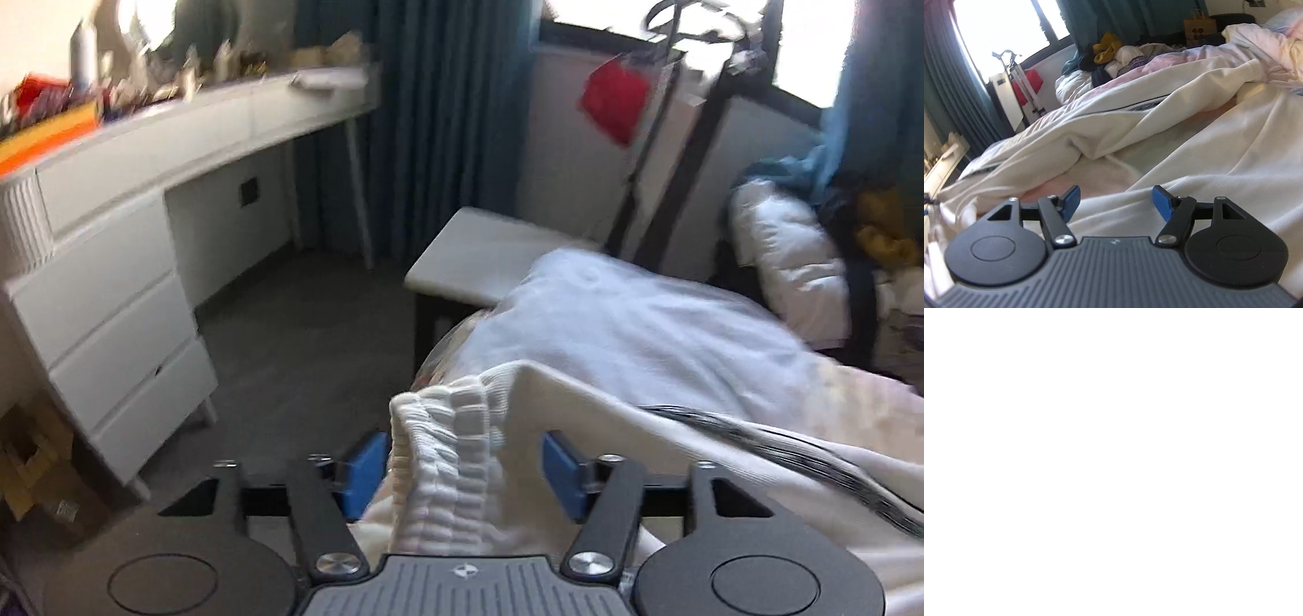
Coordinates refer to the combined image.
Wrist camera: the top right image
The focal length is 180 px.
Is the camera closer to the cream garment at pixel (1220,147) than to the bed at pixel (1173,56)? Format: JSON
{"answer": true}
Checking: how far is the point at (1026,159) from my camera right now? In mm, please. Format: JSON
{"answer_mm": 279}
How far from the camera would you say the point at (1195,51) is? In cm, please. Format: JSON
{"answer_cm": 45.8}
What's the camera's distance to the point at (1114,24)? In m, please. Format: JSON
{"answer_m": 1.209}
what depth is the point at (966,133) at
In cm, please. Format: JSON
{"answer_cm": 127.3}
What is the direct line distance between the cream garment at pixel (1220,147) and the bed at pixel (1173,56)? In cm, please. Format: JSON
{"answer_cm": 40.5}
